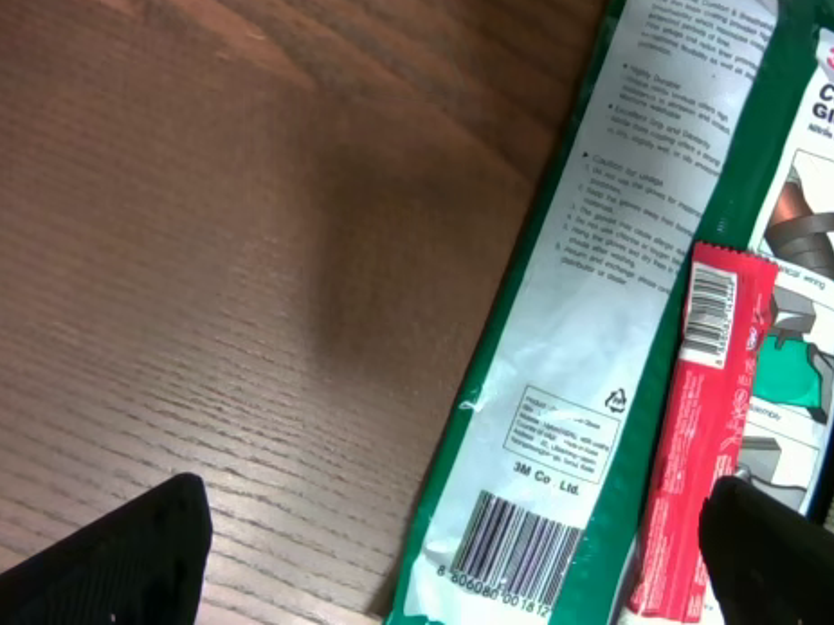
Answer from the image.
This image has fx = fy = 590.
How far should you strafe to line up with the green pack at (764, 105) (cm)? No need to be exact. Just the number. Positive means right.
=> 11
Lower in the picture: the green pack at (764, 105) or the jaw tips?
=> the jaw tips
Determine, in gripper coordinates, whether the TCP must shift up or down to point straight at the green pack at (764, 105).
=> up
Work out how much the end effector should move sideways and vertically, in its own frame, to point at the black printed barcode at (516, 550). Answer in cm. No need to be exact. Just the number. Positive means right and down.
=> [2, 9]
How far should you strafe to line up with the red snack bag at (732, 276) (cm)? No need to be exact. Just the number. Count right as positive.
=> 10
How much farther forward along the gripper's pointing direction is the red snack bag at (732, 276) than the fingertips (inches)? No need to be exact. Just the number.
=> 4
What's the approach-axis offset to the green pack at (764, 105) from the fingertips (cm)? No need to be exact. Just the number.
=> 14
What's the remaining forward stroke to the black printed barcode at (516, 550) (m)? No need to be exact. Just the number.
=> 0.07
